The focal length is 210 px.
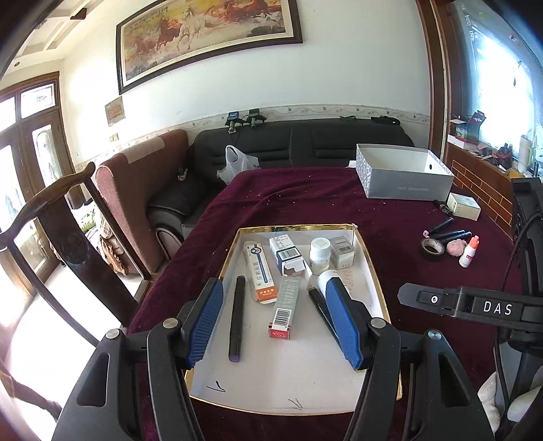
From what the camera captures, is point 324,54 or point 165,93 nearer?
point 324,54

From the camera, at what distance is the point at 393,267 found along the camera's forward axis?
1.066 feet

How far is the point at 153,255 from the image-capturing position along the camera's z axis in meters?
1.34

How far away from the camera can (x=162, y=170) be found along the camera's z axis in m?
1.34

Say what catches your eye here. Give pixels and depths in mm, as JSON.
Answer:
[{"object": "gold-rimmed tray", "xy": [372, 268], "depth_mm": 278}, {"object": "grey barcoded box", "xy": [284, 307], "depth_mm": 257}, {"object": "orange-ended carton", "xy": [260, 271], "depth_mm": 327}, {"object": "black marker", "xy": [237, 317], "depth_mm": 266}]

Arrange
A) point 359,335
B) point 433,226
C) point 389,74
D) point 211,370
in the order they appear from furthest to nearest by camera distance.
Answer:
1. point 389,74
2. point 433,226
3. point 211,370
4. point 359,335

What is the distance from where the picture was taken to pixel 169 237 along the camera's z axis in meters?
1.31

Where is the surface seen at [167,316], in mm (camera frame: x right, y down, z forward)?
(-162, 134, 272)

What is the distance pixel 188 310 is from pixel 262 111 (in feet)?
5.84

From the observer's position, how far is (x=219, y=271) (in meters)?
0.34

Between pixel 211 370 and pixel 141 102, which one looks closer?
pixel 211 370

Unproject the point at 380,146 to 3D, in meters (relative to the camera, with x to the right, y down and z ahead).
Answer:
(0.360, -0.274, 0.583)

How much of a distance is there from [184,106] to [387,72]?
1825 millimetres

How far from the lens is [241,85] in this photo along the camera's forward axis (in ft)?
4.67

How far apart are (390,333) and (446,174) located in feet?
2.17

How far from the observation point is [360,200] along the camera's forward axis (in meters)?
0.53

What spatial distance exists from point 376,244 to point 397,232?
2.91 inches

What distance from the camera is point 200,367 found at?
0.21 metres
